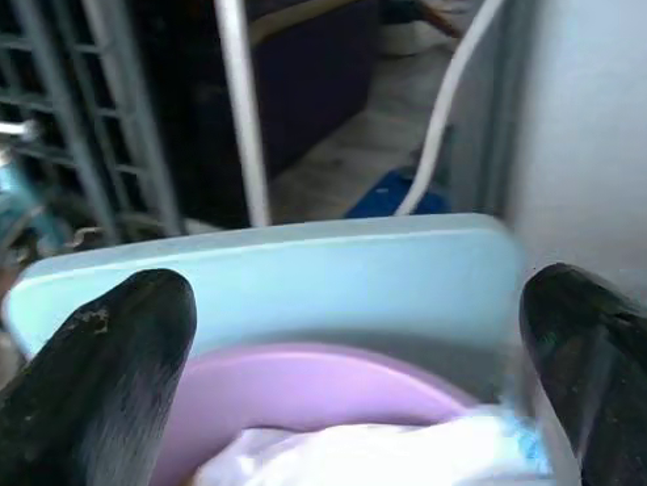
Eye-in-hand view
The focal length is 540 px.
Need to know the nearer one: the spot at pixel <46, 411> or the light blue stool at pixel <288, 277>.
The spot at pixel <46, 411>
